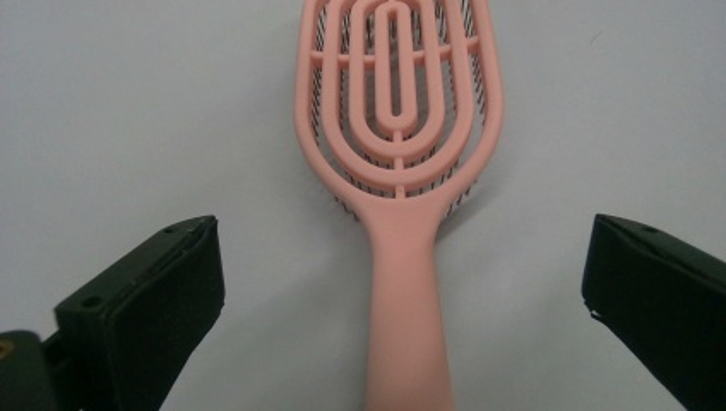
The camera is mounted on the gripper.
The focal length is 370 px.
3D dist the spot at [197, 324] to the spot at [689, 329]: 9.5 cm.
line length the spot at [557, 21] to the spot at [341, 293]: 17.8 cm.
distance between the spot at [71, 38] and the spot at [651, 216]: 28.3 cm.
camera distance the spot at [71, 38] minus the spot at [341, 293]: 4.8 cm.
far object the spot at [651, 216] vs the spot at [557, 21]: The spot at [557, 21].
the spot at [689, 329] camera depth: 6.5 cm.
